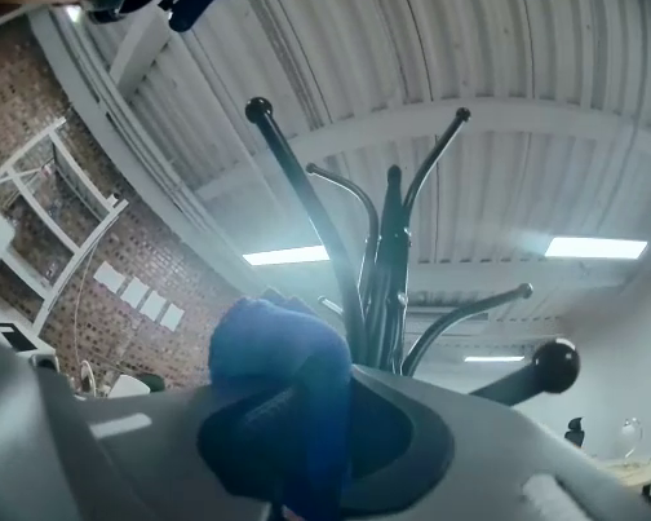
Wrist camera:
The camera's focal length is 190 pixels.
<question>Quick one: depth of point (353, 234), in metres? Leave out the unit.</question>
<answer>2.242</answer>
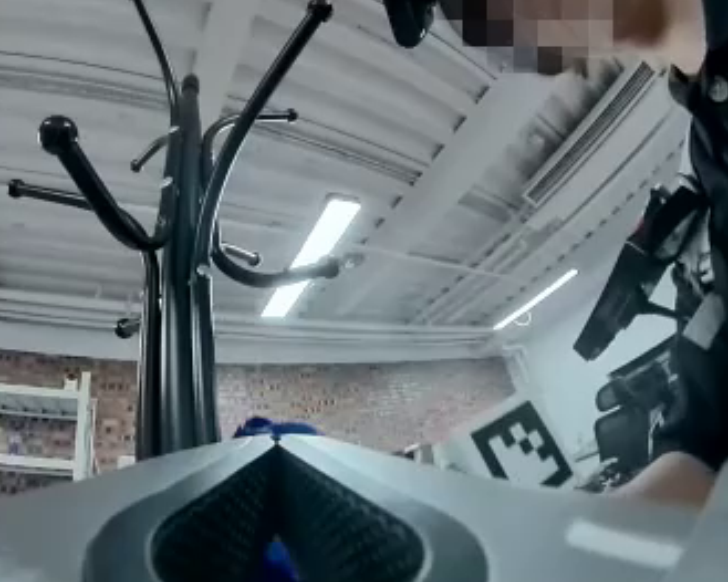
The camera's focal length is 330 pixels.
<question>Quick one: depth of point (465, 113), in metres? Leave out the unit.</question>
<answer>2.125</answer>
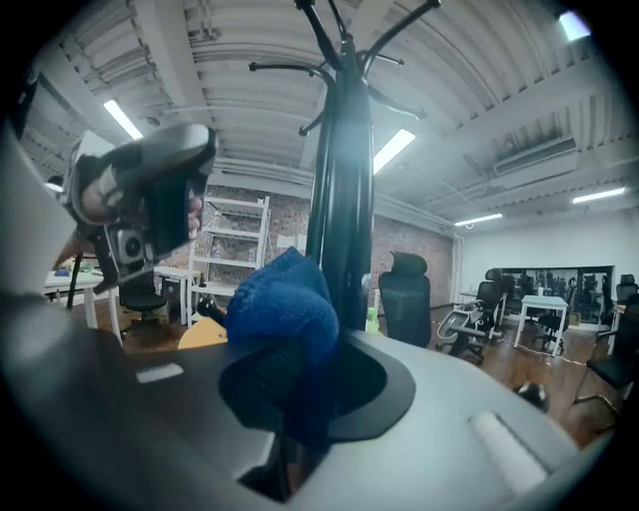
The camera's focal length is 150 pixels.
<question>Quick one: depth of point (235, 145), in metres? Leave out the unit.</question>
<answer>2.067</answer>
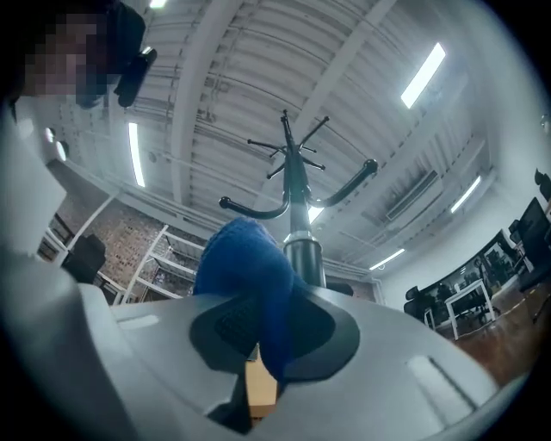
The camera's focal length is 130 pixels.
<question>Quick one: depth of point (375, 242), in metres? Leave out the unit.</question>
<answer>2.862</answer>
